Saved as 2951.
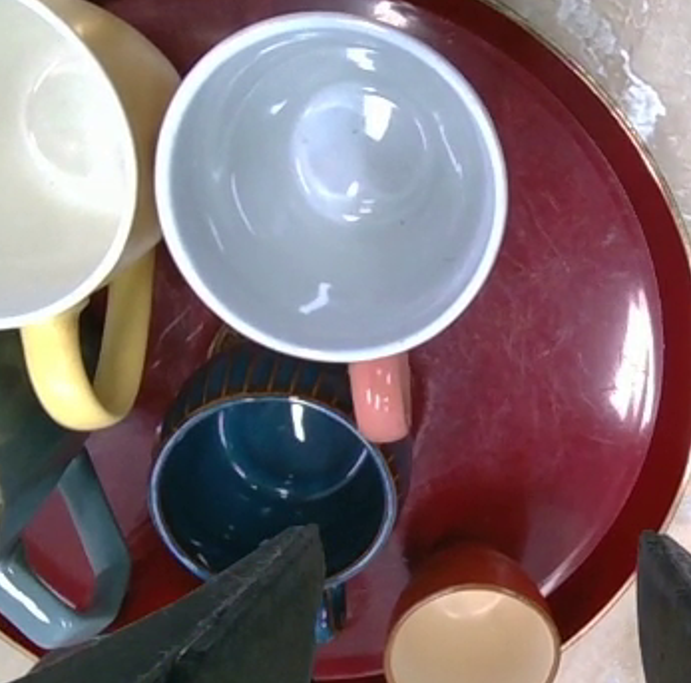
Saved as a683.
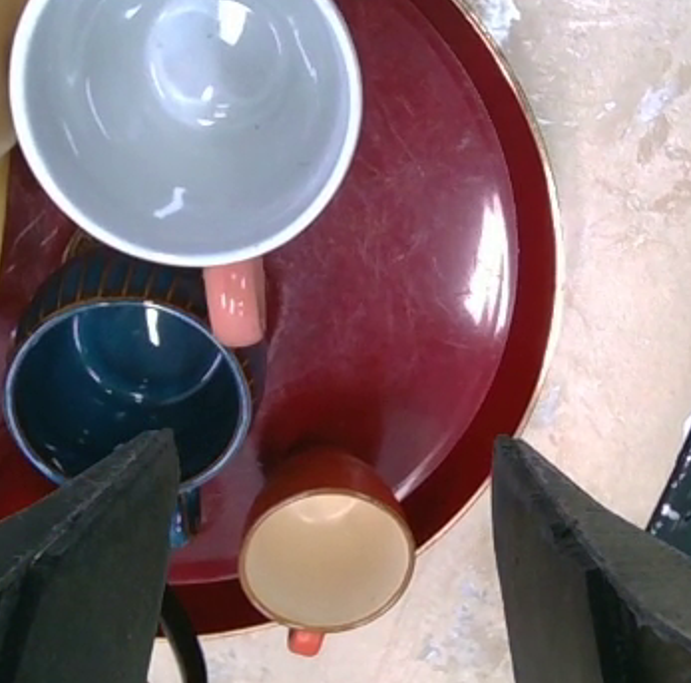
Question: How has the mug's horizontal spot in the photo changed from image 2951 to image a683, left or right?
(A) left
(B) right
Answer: A

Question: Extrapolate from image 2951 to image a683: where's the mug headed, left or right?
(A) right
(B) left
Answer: B

